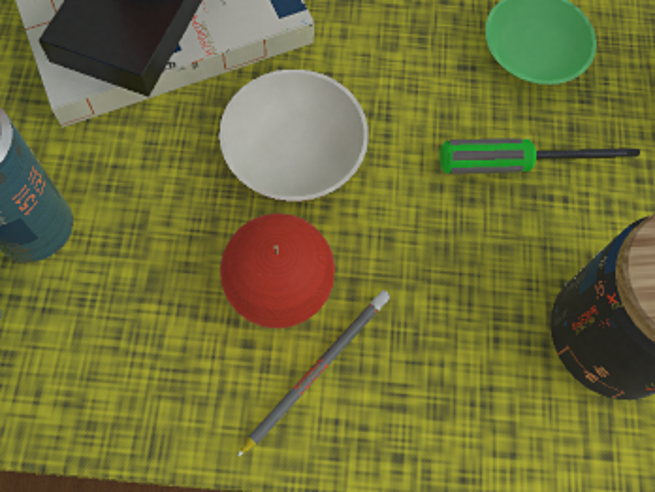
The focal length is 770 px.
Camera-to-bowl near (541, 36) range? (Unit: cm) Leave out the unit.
60.3

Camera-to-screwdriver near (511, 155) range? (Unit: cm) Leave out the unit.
54.2

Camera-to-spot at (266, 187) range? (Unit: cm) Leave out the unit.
54.0

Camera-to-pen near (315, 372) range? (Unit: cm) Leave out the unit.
50.3

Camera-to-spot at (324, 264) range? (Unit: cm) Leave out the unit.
47.8

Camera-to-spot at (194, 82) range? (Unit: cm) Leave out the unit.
58.0

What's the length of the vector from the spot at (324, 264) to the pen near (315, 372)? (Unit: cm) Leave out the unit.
7.4

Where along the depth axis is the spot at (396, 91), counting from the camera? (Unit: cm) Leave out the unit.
58.5

